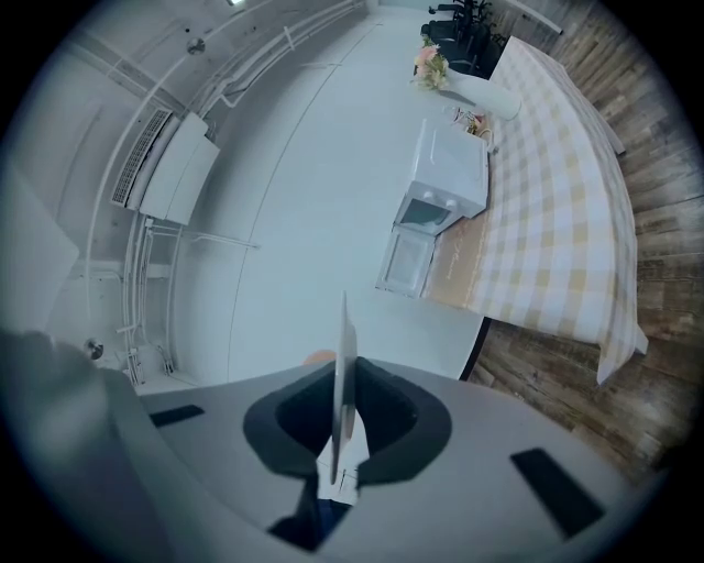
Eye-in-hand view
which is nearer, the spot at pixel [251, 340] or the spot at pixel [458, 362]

the spot at pixel [458, 362]

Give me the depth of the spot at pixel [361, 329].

4 ft

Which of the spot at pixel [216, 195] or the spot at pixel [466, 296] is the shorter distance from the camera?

the spot at pixel [466, 296]

